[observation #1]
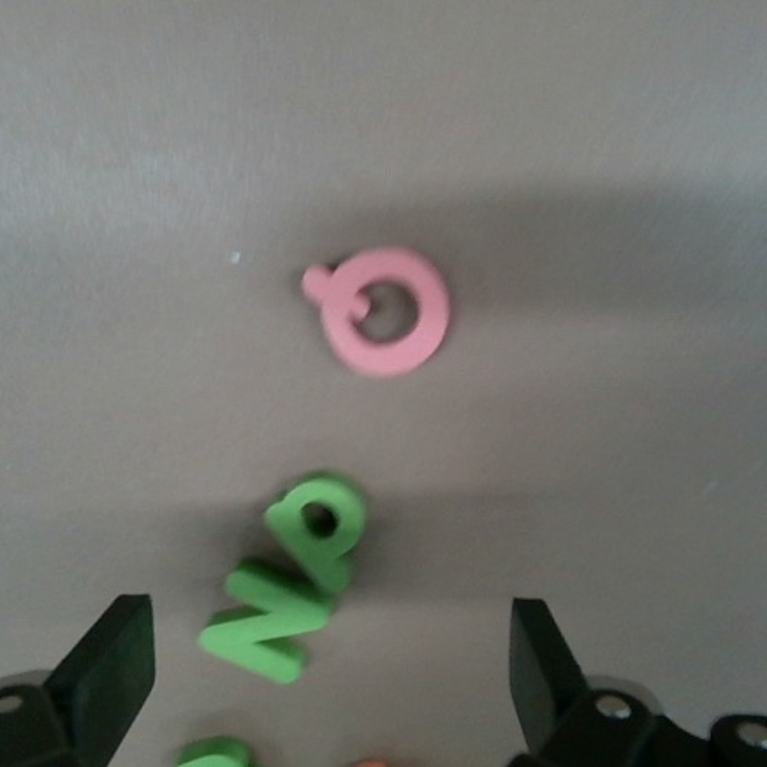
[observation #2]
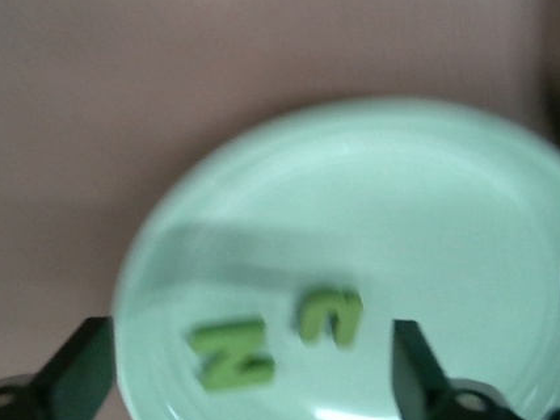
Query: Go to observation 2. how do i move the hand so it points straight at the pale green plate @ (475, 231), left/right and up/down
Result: 8.5cm to the right, 3.1cm up
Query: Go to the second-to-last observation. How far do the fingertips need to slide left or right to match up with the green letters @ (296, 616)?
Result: 1.2cm to the left
